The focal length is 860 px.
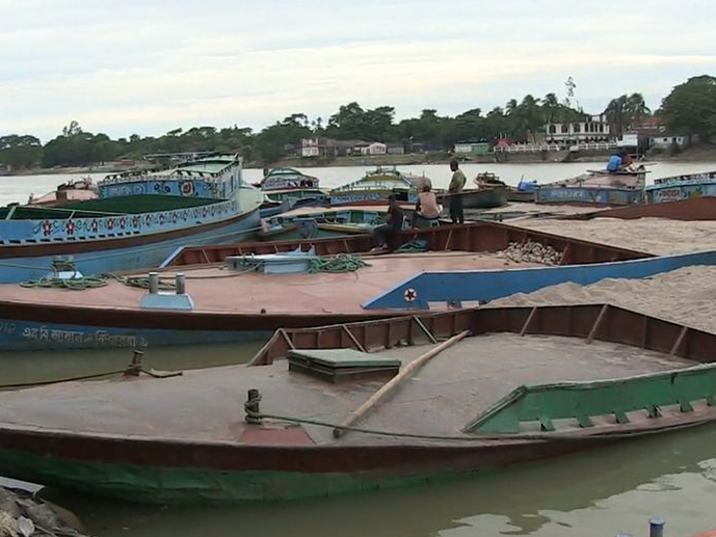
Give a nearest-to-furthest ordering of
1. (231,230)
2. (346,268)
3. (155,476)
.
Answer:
(155,476), (346,268), (231,230)

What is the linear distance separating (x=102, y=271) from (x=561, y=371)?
9.58 m

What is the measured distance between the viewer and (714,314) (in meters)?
10.4

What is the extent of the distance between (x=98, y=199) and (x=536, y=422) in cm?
1495

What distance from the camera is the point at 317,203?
93.0 ft

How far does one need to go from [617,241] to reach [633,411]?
9428 mm

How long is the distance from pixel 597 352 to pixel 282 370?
3.48m

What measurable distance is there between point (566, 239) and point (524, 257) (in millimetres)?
817

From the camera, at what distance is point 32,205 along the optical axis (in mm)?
19980

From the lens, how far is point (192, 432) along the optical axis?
6006 mm

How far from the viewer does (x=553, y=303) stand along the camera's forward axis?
35.8ft

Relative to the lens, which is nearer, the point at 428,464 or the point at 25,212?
the point at 428,464

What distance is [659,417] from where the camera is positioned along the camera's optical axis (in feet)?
25.1

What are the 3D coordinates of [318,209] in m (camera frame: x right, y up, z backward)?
(-1.18, 1.76, -25.51)

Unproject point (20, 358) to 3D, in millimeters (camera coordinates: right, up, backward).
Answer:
(-4318, -1157, -10797)

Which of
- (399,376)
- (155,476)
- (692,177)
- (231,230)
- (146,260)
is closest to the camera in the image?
(155,476)

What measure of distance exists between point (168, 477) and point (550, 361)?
4.17m

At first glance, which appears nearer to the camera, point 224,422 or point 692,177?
point 224,422

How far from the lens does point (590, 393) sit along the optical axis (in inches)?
288

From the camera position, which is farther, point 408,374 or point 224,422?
point 408,374

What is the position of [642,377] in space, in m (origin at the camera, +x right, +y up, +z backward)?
(2.45, -0.94, -7.56)

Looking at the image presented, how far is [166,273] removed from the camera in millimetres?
13304

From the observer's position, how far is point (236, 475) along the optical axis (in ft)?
19.5
